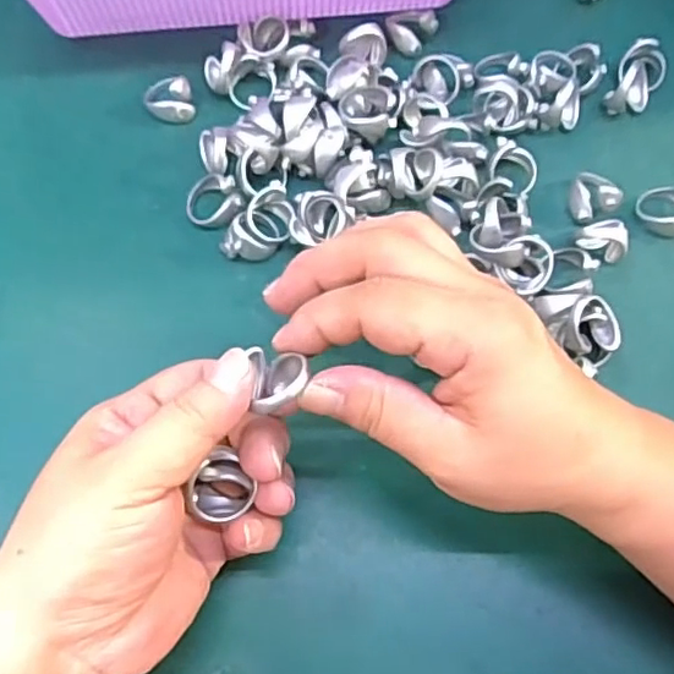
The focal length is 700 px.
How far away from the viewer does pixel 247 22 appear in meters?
0.369

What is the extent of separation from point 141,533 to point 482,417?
10.7 cm

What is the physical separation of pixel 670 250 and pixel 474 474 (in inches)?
7.58

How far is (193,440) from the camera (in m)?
0.213

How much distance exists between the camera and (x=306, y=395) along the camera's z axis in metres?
0.224

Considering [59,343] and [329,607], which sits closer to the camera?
[329,607]

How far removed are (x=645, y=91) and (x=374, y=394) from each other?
0.821ft

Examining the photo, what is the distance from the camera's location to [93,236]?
34.2 cm

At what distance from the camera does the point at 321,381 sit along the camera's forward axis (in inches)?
8.85

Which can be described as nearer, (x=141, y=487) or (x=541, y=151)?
(x=141, y=487)

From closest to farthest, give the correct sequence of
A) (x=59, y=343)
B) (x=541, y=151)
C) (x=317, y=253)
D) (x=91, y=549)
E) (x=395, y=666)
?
1. (x=91, y=549)
2. (x=317, y=253)
3. (x=395, y=666)
4. (x=59, y=343)
5. (x=541, y=151)

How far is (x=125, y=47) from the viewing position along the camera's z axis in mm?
382

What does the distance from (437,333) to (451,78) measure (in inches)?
7.89

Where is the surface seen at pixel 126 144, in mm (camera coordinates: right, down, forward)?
(-106, -96, 359)

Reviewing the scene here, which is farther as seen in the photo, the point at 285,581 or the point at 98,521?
the point at 285,581

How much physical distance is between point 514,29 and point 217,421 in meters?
0.297

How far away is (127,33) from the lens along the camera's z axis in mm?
375

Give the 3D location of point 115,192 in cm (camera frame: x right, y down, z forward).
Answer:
(-10.9, -7.0, 35.0)

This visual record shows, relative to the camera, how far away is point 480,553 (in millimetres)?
289

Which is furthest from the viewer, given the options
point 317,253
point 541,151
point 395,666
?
point 541,151

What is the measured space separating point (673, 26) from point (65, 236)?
1.116 ft

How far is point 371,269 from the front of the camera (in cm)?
23.4

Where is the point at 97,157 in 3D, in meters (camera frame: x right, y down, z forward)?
(-0.119, -0.089, 0.357)
